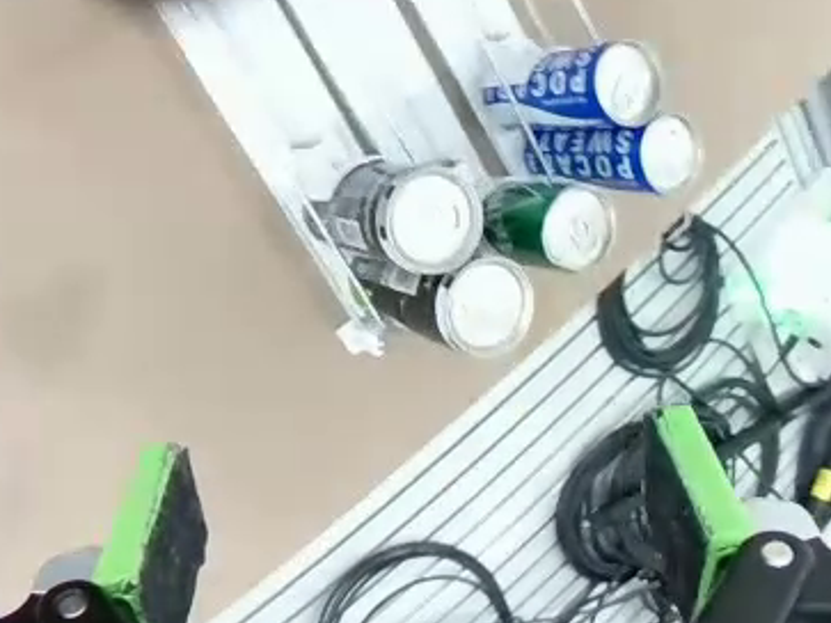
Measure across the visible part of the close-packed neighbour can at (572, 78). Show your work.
Real span ≈ 4.3 cm
Edge pixels: (572, 49), (572, 120)
Span in pixels = 120 − 49 = 71 px
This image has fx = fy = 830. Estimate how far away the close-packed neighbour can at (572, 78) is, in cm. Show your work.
Depth = focal length × real span ÷ span in pixels = 830 × 4.3 ÷ 71 = 50.3 cm
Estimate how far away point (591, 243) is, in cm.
46.7
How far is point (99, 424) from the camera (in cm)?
47.7
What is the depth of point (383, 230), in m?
0.406
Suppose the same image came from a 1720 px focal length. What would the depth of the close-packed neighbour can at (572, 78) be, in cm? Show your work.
Depth = focal length × real span ÷ span in pixels = 1720 × 4.3 ÷ 71 = 104.2 cm
